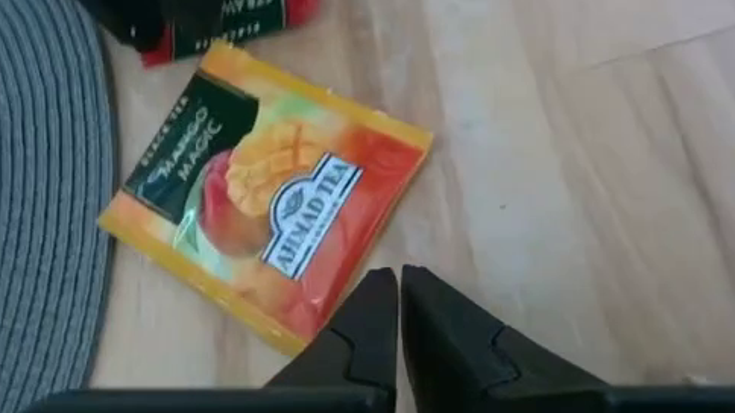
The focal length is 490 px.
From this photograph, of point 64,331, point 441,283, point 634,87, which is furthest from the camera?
point 64,331

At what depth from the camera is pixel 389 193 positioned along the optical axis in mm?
123

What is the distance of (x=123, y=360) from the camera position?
133 millimetres

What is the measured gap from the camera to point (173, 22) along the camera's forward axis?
0.505 ft

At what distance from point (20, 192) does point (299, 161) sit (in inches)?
4.03

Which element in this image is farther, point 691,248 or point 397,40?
point 397,40

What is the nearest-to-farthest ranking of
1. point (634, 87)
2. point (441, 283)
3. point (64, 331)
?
point (441, 283) → point (634, 87) → point (64, 331)

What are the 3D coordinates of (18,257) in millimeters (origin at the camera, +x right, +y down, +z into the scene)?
(-113, 16, 153)

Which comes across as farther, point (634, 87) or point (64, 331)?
point (64, 331)

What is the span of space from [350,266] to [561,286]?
1.90 inches

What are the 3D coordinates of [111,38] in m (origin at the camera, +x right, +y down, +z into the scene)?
(-0.090, -0.059, 0.166)

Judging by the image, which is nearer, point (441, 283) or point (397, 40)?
point (441, 283)

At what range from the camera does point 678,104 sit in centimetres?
11.4

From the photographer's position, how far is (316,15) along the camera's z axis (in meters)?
0.145

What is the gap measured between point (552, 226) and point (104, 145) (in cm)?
13.5

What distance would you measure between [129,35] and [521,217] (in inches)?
5.25

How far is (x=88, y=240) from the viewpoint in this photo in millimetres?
147

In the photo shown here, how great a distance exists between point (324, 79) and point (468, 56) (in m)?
0.040

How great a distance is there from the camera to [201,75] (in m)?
0.146

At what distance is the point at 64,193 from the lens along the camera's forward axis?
0.154 m

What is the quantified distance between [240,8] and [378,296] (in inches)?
4.26

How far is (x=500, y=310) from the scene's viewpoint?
0.113 metres

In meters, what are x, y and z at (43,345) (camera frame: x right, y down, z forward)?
(-0.096, 0.041, 0.141)
